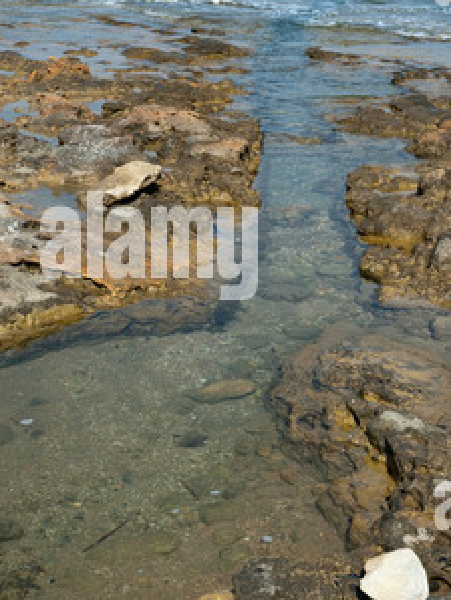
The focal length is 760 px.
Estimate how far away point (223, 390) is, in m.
4.590
